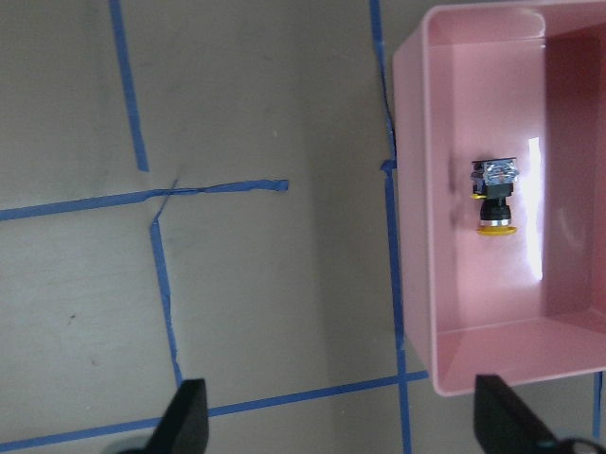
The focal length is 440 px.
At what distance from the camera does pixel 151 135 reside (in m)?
0.411

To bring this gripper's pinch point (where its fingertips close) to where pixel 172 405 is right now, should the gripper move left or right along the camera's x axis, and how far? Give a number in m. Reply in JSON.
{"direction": "left", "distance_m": 0.050}

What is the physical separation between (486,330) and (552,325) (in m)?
0.070

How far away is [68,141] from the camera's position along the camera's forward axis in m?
0.404

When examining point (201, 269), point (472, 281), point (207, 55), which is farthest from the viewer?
point (472, 281)

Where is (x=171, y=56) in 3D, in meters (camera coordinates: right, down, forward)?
(-0.121, -0.158, 0.401)

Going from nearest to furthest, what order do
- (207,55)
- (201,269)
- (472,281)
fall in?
(207,55), (201,269), (472,281)

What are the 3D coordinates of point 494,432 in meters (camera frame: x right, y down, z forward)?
(0.056, 0.061, 0.130)

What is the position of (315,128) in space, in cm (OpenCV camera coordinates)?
(1.1, -9.8, 42.7)

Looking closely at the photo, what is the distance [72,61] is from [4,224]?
0.539 feet

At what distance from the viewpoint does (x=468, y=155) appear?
0.448 metres

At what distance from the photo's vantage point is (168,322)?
0.445m

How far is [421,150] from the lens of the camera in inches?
13.96

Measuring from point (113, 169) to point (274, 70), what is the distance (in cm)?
17.8

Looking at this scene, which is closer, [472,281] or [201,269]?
[201,269]

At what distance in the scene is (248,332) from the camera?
45.7 cm

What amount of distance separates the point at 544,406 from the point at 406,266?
264 mm

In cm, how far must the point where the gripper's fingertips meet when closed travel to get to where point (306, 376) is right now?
33.0

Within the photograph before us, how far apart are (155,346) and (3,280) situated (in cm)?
15.7

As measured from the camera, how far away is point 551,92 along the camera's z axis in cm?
44.5

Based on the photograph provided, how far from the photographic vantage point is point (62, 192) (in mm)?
411

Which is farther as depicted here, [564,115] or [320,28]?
[564,115]

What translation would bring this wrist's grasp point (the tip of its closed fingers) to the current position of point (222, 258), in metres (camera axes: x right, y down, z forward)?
(-0.093, -0.028, 0.280)

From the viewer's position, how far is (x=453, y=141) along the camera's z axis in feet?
1.454

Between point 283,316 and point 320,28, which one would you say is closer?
point 320,28

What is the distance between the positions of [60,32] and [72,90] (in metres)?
0.050

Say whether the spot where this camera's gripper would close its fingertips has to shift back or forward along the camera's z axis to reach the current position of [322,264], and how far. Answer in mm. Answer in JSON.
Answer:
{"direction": "forward", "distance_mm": 292}
